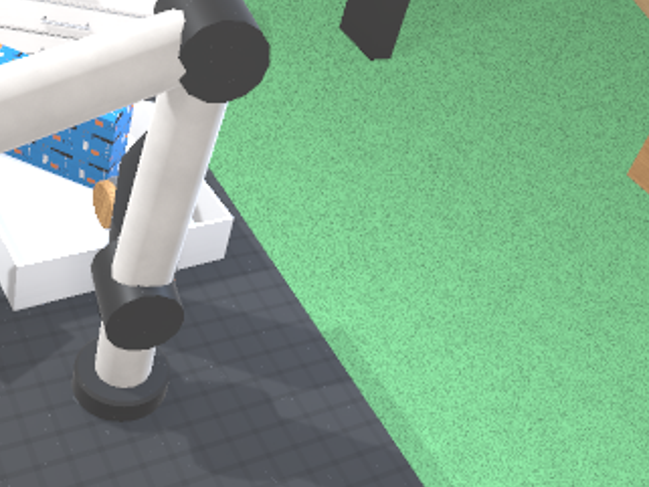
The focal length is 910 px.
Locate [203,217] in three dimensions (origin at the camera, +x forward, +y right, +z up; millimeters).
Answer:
(1308, -175, 38)

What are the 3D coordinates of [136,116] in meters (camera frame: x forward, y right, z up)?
(1.423, -0.298, 0.202)

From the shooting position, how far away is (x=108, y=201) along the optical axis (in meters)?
1.230

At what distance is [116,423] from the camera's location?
1.045m

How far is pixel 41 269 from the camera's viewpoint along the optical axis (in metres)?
1.106

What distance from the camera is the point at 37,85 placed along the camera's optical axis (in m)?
0.687

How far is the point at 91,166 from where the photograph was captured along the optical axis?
129.3 cm

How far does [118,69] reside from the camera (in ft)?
2.365

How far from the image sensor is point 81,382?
1032 millimetres

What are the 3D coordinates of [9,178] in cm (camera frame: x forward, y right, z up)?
(130.1, -45.5, 9.4)

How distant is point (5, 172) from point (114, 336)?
474 millimetres

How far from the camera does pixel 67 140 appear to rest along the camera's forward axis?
1.269 meters

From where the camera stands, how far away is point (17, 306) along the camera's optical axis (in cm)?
112.4
